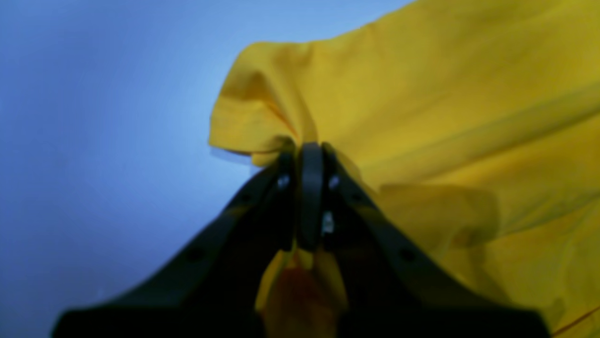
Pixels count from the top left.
Prompt: In the actual world, pixel x=442, y=102 is how far from pixel x=563, y=45? Answer in a sentence.
Response: The distance is about 7.2 centimetres.

Prompt: Let me know the depth of pixel x=563, y=45. Answer in a sentence.
Response: Its depth is about 12.6 centimetres.

Prompt: Which one is farther, camera-wise: pixel x=157, y=119 or pixel x=442, y=102? Answer in a sentence.
Response: I'd go with pixel x=157, y=119.

Prompt: Measure how far pixel x=32, y=73 and pixel x=157, y=119 are from each other. Tell me briefly.
Response: roughly 9.4 centimetres

Prompt: Distance between pixel x=345, y=36 and pixel x=528, y=91 please
Answer in a sentence.
Response: It comes to 9.6 centimetres.

Prompt: Between pixel x=528, y=91 and pixel x=32, y=73, which is nearer the lens? Answer in a sentence.
Response: That's pixel x=528, y=91.

